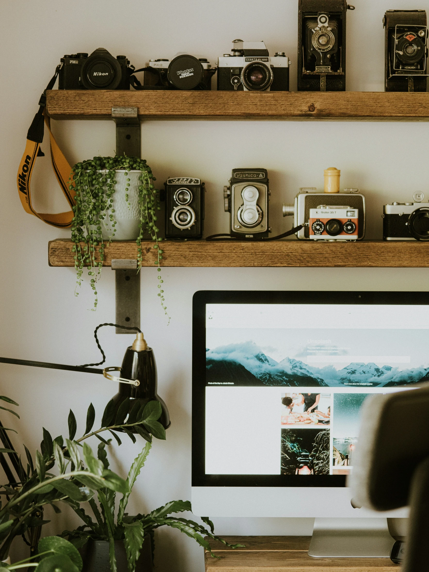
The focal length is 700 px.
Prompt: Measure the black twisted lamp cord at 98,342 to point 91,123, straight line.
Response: about 46.6 centimeters

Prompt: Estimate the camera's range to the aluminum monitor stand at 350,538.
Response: about 134.4 centimeters

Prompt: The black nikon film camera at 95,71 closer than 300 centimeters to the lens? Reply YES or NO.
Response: YES

